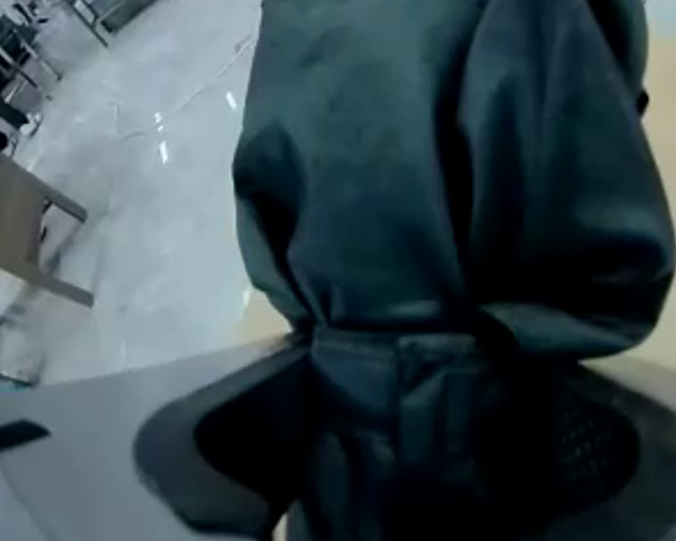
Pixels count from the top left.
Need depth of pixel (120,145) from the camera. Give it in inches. Pixel (120,145) sits about 54.6 in away.
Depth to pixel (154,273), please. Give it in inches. Depth: 40.0 in.
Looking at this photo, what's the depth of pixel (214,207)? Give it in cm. That's 99.9 cm.
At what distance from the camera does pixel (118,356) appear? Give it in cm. Depth: 98.6 cm.
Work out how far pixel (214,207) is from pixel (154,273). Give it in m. Close to 0.263 m.
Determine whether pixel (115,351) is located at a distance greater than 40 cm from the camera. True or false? True
